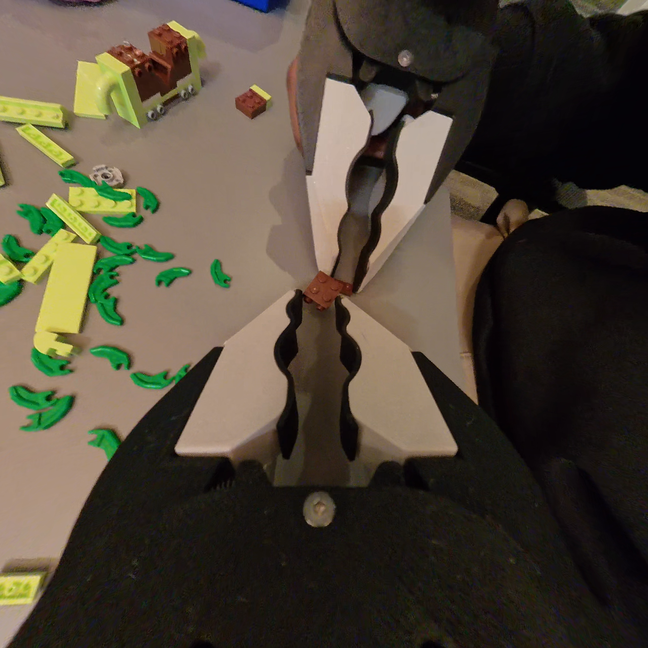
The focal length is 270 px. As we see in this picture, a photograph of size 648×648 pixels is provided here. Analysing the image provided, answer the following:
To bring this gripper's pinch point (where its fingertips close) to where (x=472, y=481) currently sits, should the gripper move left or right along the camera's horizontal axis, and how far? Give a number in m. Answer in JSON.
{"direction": "right", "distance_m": 0.032}

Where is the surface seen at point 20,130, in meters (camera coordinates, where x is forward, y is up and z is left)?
(0.155, 0.110, 0.173)

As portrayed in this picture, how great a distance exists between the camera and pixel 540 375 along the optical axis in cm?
16.7

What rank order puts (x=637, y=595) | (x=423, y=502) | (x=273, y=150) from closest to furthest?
(x=423, y=502), (x=637, y=595), (x=273, y=150)

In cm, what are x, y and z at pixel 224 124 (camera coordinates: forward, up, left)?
(20.3, 14.9, 7.5)

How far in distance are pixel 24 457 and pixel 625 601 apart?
283mm

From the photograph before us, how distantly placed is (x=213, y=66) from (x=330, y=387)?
270mm

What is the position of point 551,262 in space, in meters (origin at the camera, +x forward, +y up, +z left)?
(0.194, 0.044, -0.162)

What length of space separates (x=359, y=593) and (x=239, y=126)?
0.262 meters

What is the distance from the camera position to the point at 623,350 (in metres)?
0.150

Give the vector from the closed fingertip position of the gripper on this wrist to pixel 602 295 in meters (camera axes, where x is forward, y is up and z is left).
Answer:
(0.016, 0.003, -0.172)

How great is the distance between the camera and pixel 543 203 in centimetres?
31.3

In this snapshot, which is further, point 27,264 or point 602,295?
point 602,295

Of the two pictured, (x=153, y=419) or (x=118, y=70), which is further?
(x=118, y=70)

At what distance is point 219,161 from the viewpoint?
0.628 feet

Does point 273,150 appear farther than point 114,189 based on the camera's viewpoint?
Yes

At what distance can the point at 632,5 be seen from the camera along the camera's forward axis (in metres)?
1.690

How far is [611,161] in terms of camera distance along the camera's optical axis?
0.671 ft

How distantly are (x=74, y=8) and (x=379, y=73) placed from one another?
25.0cm

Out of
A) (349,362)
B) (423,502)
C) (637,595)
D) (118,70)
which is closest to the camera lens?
(423,502)

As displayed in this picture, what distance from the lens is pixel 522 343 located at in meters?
0.181

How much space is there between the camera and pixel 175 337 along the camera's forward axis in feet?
0.477

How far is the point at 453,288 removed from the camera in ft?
0.682

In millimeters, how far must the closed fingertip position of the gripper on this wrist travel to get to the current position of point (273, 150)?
136

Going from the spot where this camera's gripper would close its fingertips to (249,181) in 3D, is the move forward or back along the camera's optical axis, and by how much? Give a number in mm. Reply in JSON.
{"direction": "forward", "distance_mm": 40}

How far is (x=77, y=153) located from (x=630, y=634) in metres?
0.394

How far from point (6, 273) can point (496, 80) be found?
12.18 inches
